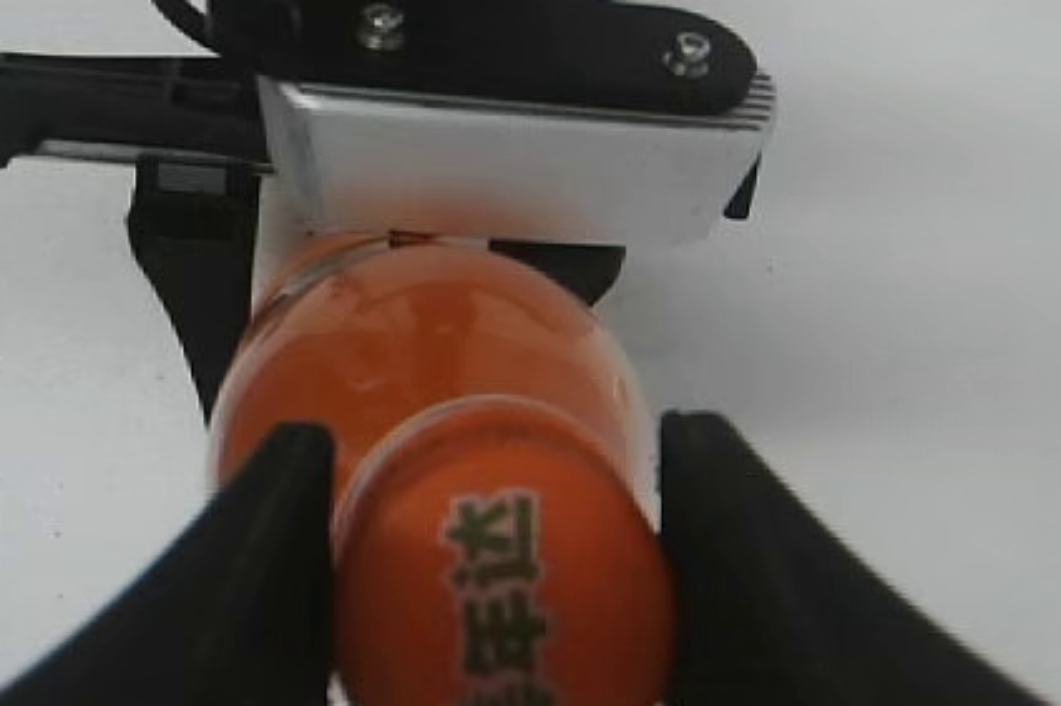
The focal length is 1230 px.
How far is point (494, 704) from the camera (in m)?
0.10
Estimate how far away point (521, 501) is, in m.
0.10
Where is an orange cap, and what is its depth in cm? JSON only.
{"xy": [501, 599], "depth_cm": 9.9}
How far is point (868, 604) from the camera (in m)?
0.09
